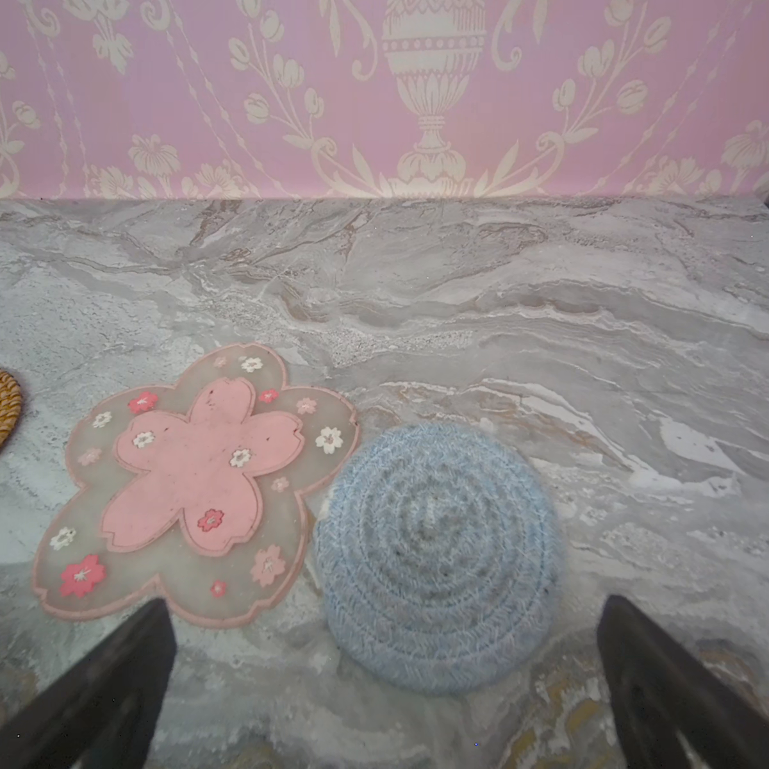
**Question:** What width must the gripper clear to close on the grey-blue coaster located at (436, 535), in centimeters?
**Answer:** About 10cm.

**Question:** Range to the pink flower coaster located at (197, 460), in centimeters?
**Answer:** I'd estimate 22cm.

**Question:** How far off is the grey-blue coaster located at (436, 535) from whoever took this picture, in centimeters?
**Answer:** It's about 19cm away.

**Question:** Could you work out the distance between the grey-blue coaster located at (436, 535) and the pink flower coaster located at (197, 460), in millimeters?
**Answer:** Looks like 125mm.

